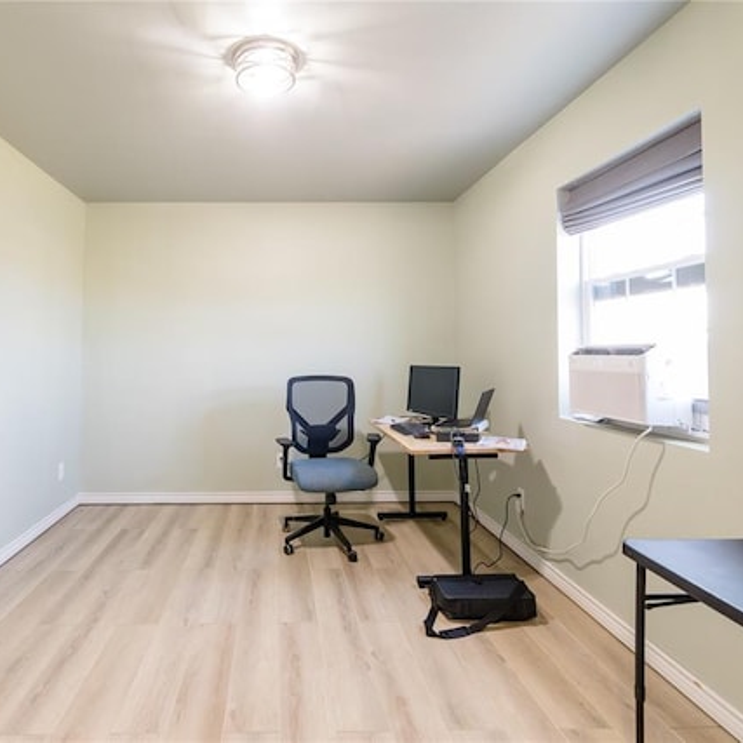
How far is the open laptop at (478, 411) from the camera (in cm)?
275.1
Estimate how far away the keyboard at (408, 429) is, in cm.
283.4
